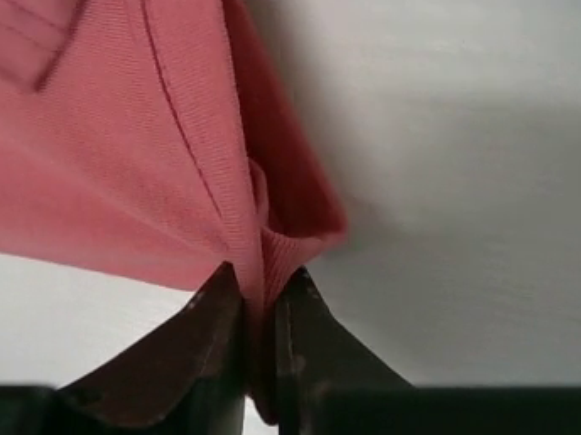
Side of the salmon-pink cloth t-shirt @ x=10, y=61 with respect to the end effector: left or right?
I'd say left.
What is the projected distance from the fingertips to the salmon-pink cloth t-shirt along the approach direction? No need to be exact.
Close to 34 millimeters.
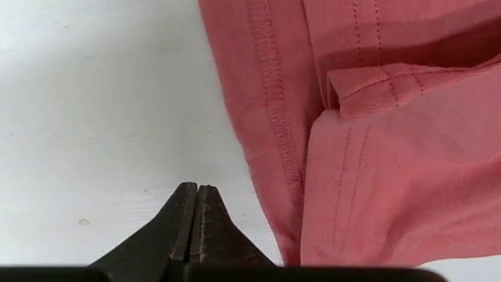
Side of the salmon-pink cloth t-shirt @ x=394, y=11 with respect to the end effector: left or right?
I'd say right.
What is the projected distance from the fingertips to the salmon-pink cloth t-shirt along the approach direction? No need to be exact.
Close to 30 millimeters.
